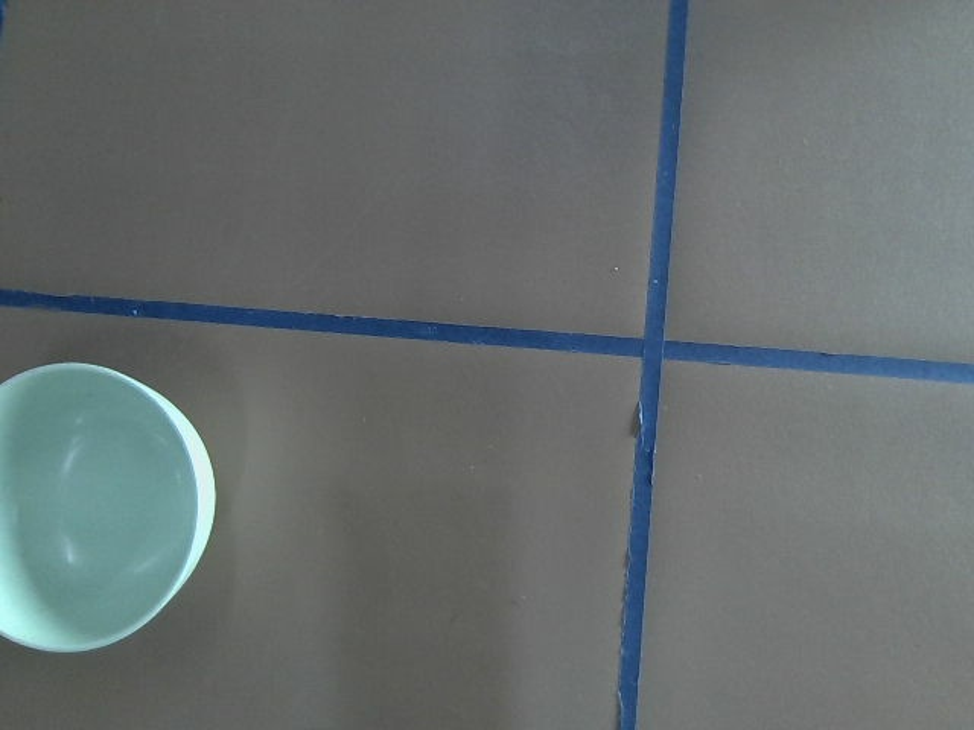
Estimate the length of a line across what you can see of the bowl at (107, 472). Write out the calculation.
Real size ≈ 12.9 cm
Edges: (107, 368), (107, 644)
Size in the image = 644 − 368 = 276 px
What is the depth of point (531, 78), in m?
0.39
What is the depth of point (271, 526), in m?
0.38
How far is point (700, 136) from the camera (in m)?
0.38
